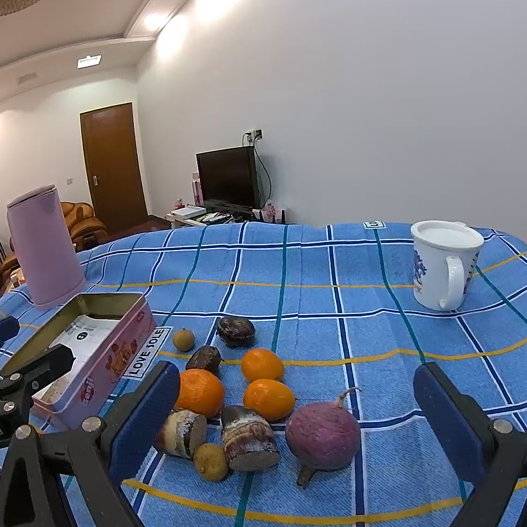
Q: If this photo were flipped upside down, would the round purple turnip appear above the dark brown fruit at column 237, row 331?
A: yes
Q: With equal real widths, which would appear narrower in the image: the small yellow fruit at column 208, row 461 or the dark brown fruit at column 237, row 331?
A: the dark brown fruit
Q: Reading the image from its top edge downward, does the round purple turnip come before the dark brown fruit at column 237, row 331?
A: no
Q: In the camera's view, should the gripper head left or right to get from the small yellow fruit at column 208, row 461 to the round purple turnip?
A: right
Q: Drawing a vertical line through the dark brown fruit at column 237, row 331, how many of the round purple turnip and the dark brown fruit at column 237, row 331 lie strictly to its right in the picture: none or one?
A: one
